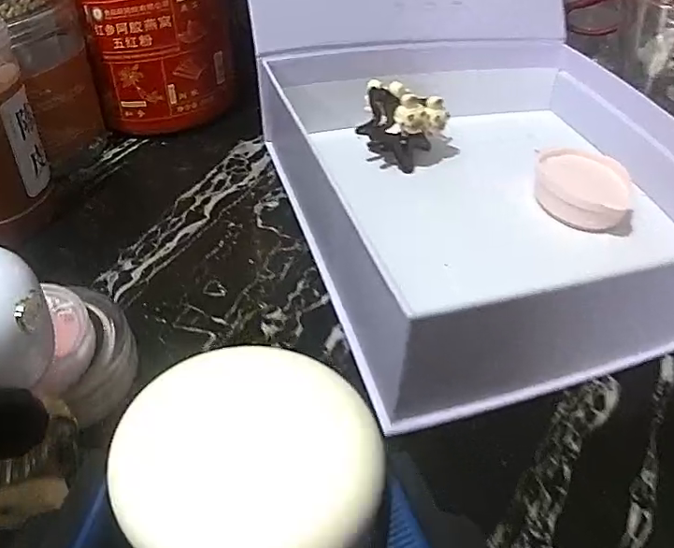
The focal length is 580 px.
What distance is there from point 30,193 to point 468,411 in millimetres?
249

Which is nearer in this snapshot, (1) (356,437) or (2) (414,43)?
(1) (356,437)

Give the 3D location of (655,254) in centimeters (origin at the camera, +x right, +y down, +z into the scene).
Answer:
(17.8, -1.3, 28.4)

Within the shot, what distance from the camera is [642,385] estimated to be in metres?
0.22

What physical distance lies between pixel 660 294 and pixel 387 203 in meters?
0.15

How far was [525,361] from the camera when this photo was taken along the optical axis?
20.4 centimetres

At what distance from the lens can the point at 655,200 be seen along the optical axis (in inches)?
12.54

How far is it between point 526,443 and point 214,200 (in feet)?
0.69

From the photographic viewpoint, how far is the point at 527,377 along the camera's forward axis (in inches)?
8.36

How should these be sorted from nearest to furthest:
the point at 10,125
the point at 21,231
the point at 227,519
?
the point at 227,519, the point at 10,125, the point at 21,231

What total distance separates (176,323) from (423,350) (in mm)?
119

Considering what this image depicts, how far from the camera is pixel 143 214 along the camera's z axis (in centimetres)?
30.8

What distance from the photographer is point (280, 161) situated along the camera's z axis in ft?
1.10

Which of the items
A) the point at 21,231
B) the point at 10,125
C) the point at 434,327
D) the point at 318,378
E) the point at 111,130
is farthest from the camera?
the point at 111,130

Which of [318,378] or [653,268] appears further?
[653,268]

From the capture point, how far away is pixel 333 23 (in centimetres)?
32.8

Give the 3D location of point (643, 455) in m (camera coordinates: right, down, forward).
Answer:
(0.125, 0.068, 0.197)

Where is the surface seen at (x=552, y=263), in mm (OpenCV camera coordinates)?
(109, -7, 277)

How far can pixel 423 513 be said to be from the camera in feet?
0.31

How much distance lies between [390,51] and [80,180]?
0.700ft

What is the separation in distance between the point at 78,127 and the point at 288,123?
151mm

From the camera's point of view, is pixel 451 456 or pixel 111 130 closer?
pixel 451 456

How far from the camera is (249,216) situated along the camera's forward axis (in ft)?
1.00
